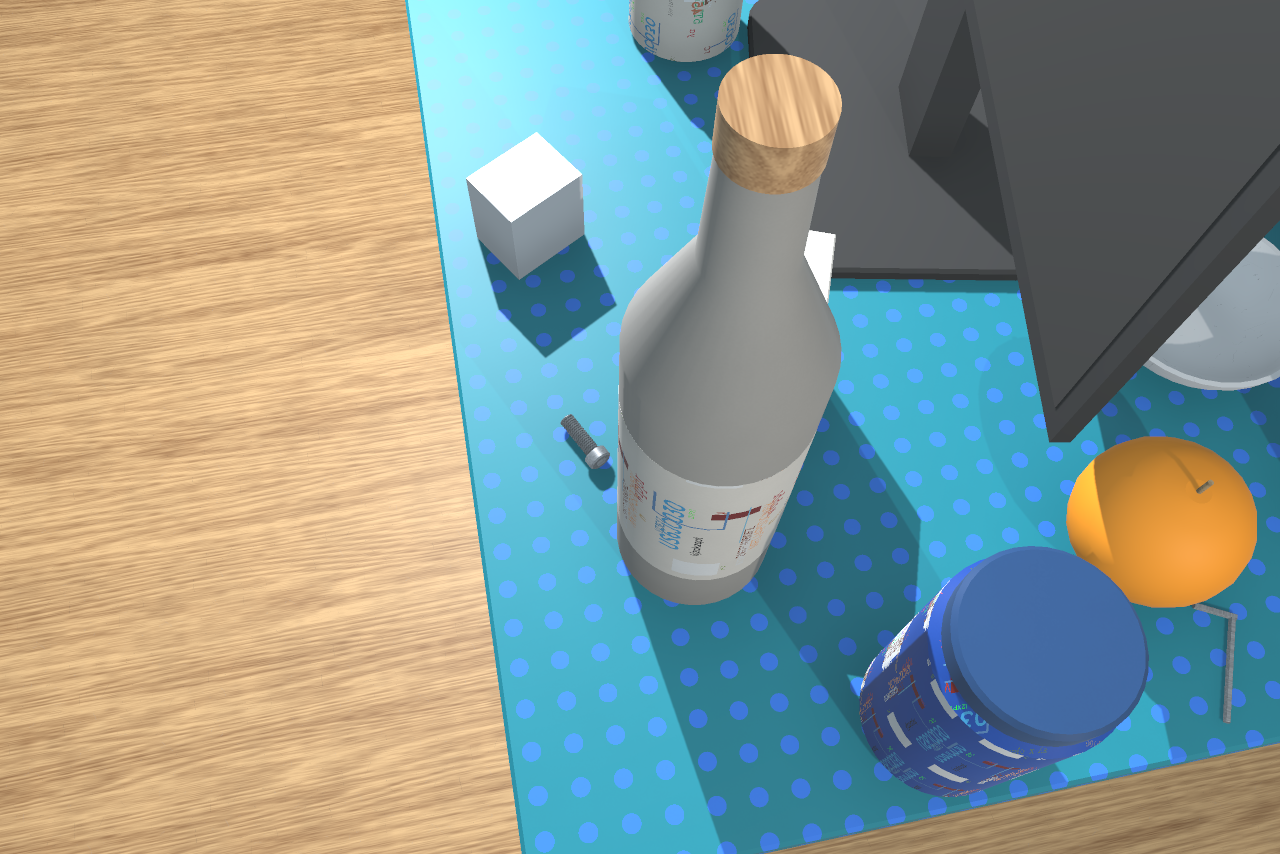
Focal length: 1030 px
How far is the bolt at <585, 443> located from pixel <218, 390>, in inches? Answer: The estimated distance from pixel <218, 390> to the bolt at <585, 443> is 43.5 in.
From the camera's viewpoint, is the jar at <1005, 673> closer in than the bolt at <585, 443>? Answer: yes
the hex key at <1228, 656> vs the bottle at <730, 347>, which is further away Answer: Between the bottle at <730, 347> and the hex key at <1228, 656>, the one that lies farther from the camera is the hex key.
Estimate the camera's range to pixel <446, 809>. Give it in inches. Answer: From the lens, pixel <446, 809> is about 48.6 in away.
